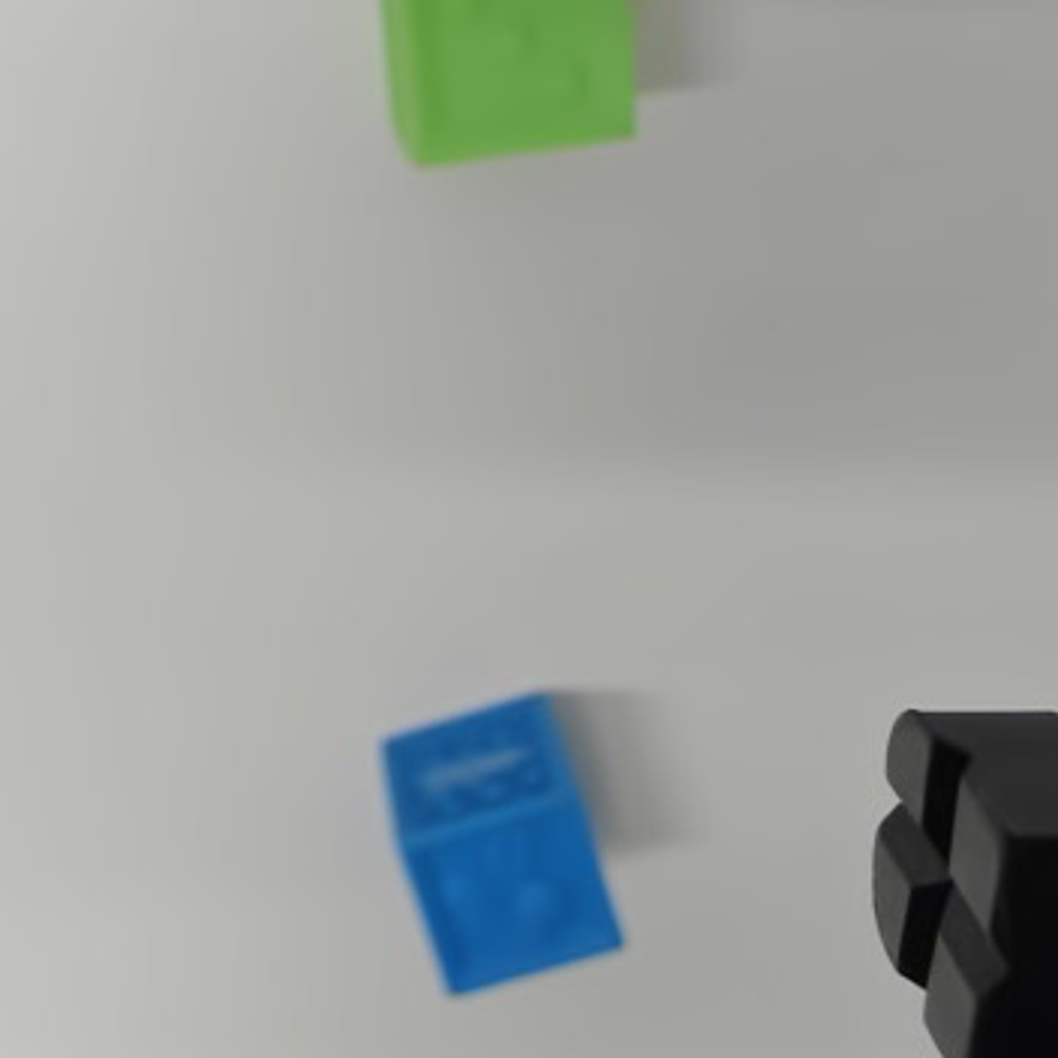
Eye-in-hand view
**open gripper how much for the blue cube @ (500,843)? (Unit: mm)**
About 54 mm.

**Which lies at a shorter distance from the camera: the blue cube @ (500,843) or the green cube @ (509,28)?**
The green cube.

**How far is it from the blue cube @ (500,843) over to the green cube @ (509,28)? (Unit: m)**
About 0.222 m.

